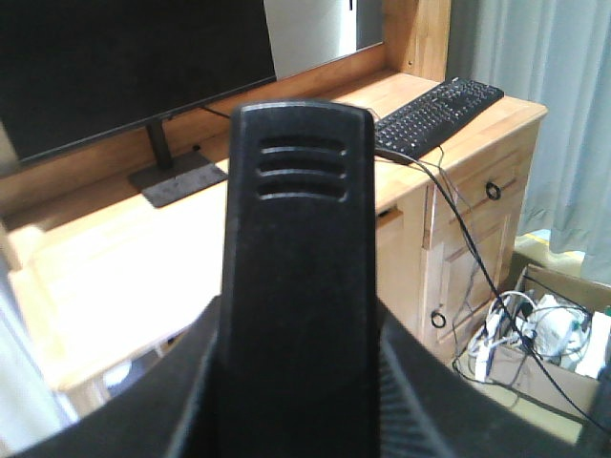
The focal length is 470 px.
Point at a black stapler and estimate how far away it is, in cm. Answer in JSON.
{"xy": [297, 239], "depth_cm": 9.7}
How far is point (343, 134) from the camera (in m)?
0.101
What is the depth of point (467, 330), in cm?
138.5
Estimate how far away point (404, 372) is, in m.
0.086
